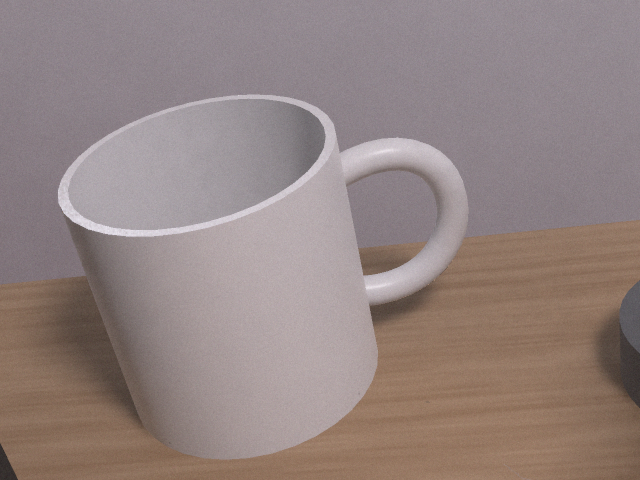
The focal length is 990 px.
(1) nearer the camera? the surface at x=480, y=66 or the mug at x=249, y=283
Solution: The mug at x=249, y=283 is nearer.
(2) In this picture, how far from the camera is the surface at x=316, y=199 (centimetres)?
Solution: About 26.9 cm.
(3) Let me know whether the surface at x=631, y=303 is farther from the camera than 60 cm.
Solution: no
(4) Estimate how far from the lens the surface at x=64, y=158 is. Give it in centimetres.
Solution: It's 71.5 cm away.
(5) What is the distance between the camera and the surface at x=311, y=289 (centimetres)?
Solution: That's 27.7 cm.
